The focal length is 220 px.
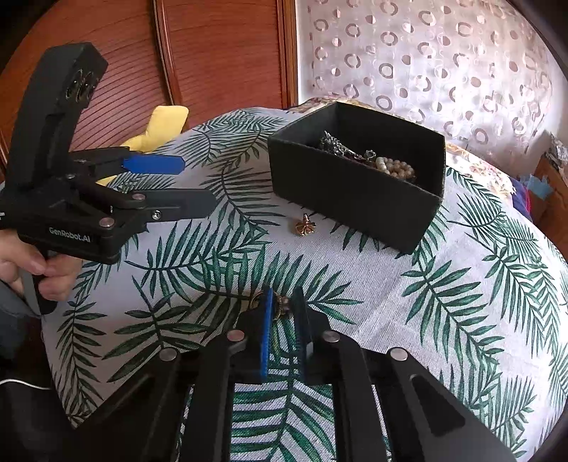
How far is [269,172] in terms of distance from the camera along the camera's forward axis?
0.713ft

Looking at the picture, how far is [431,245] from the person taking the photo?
147 mm

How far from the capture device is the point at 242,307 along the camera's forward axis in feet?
0.422

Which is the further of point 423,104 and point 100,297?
point 423,104

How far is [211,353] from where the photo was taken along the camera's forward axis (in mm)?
66

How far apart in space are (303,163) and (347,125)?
117mm

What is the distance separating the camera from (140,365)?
10.2 cm

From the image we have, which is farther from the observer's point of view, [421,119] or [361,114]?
[421,119]

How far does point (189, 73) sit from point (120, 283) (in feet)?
2.918

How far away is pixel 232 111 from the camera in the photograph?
1.218 feet

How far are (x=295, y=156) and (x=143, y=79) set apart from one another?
2.739 feet

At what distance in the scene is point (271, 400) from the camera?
3.64 inches

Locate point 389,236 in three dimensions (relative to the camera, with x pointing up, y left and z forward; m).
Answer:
(0.002, -0.076, 0.142)

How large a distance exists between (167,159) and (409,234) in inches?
8.26

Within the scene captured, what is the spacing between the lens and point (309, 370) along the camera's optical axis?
6.6cm

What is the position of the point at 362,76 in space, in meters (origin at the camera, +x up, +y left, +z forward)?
(1.466, -0.713, 1.472)

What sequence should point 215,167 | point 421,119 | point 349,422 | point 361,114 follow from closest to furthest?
point 349,422 < point 361,114 < point 215,167 < point 421,119
